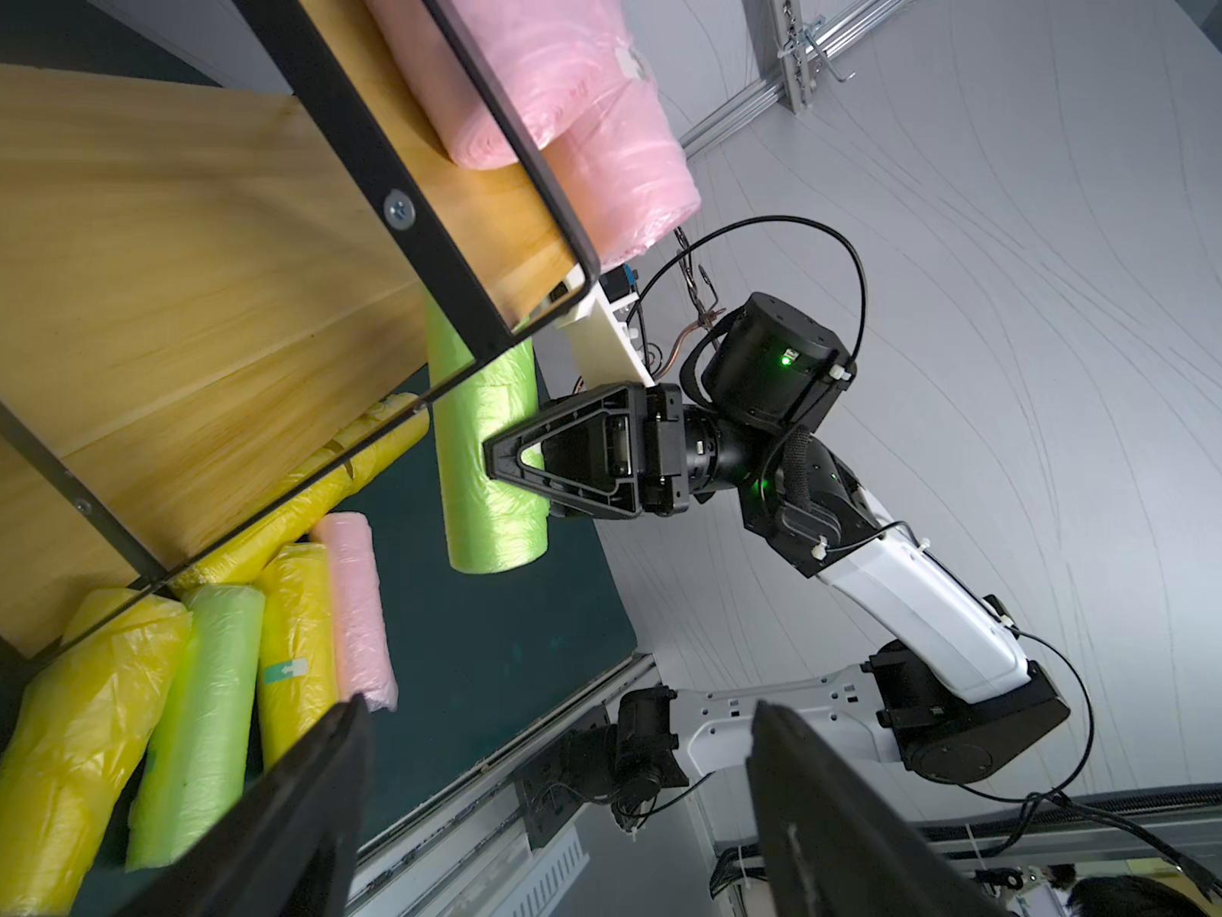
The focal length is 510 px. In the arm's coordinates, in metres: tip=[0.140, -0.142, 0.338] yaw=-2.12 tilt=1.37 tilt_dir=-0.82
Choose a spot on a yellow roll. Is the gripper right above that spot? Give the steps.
Yellow roll: pixel (29, 842)
Spot straight below the gripper: (24, 869)
Error right in the image ≈ -0.004 m
Error up in the image ≈ 0.008 m
Image right, in the arm's axes = (cos(yaw), sin(yaw)) = (cos(-2.12), sin(-2.12)) = (-0.522, -0.853)
Image up, in the arm's axes = (-sin(yaw), cos(yaw)) = (0.853, -0.522)
Move = error right * image right + error up * image up = -0.004 * (-0.522, -0.853) + 0.008 * (0.853, -0.522) = (0.009, -0.001) m
Goal = tip + move = (0.140, -0.142) + (0.009, -0.001) = (0.149, -0.143) m
Distance to move = sqrt(0.009^2 + (-0.001)^2) = 0.009 m
Lined up (within 0.02 m)? 0.009 < 0.02, so yes
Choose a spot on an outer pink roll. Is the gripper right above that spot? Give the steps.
Outer pink roll: pixel (365, 670)
Spot straight below the gripper: (24, 869)
Error right in the image ≈ 0.135 m
Error up in the image ≈ 0.122 m
Image right, in the arm's axes = (cos(yaw), sin(yaw)) = (cos(-2.12), sin(-2.12)) = (-0.522, -0.853)
Image up, in the arm's axes = (-sin(yaw), cos(yaw)) = (0.853, -0.522)
Move = error right * image right + error up * image up = 0.135 * (-0.522, -0.853) + 0.122 * (0.853, -0.522) = (0.034, -0.179) m
Goal = tip + move = (0.140, -0.142) + (0.034, -0.179) = (0.174, -0.321) m
Distance to move = sqrt(0.034^2 + (-0.179)^2) = 0.182 m
Lined up (within 0.02 m)? 0.182 >= 0.02, so no
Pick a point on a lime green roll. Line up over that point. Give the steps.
Lime green roll: pixel (497, 513)
Spot straight below the gripper: (24, 869)
Error right in the image ≈ 0.042 m
Error up in the image ≈ 0.102 m
Image right, in the arm's axes = (cos(yaw), sin(yaw)) = (cos(-2.12), sin(-2.12)) = (-0.522, -0.853)
Image up, in the arm's axes = (-sin(yaw), cos(yaw)) = (0.853, -0.522)
Move = error right * image right + error up * image up = 0.042 * (-0.522, -0.853) + 0.102 * (0.853, -0.522) = (0.065, -0.089) m
Goal = tip + move = (0.140, -0.142) + (0.065, -0.089) = (0.205, -0.231) m
Distance to move = sqrt(0.065^2 + (-0.089)^2) = 0.110 m
Already lined up (within 0.02 m)? 0.110 >= 0.02, so no
